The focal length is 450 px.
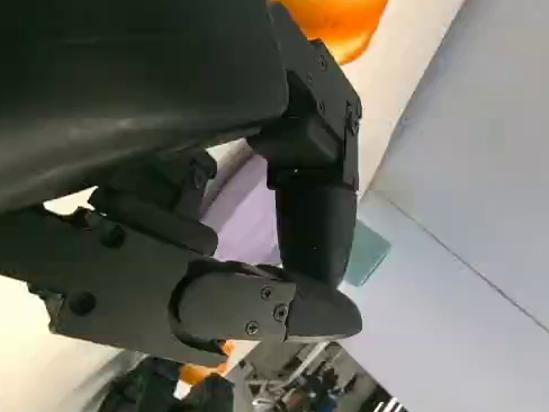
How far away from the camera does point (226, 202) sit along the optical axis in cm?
30.4

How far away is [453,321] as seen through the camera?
0.728 meters

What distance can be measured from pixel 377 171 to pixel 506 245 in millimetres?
228

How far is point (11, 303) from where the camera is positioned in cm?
22.8

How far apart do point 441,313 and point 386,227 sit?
17.6 cm

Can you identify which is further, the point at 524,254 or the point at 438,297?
the point at 438,297

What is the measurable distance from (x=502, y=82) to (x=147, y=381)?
1.677 feet

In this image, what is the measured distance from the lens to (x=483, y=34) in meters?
0.513

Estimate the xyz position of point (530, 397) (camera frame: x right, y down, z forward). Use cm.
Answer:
(41.0, 30.9, 67.2)

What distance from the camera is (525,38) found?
48.3 cm

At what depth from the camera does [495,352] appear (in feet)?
2.258

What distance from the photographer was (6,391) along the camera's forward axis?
279 millimetres

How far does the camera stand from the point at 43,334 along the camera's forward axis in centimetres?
27.0

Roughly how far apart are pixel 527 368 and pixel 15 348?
0.695 meters

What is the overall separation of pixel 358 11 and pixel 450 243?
53.2 cm

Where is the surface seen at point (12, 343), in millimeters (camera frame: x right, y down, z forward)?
(-148, 79, 252)

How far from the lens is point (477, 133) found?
0.568 m

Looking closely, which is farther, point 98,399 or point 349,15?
point 98,399

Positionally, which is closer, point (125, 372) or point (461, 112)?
point (125, 372)

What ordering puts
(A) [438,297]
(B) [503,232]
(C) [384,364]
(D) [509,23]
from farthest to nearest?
(C) [384,364]
(A) [438,297]
(B) [503,232]
(D) [509,23]

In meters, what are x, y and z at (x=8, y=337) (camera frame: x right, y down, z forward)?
(-0.146, 0.072, 0.244)

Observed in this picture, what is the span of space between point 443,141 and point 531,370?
38.5 cm

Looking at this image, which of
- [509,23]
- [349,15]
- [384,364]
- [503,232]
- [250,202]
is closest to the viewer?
[349,15]
